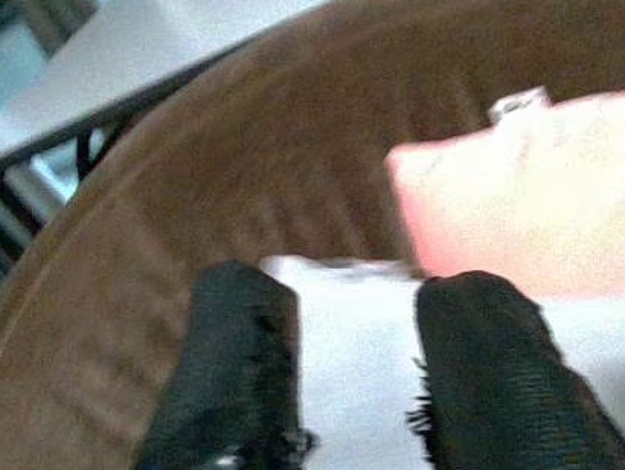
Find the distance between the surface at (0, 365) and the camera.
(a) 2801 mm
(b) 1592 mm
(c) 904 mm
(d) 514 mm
d
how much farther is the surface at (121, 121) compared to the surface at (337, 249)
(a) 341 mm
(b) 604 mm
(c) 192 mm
c
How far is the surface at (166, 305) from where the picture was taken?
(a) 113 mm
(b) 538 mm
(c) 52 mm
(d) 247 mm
b
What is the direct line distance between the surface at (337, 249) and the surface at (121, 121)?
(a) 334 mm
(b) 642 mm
a
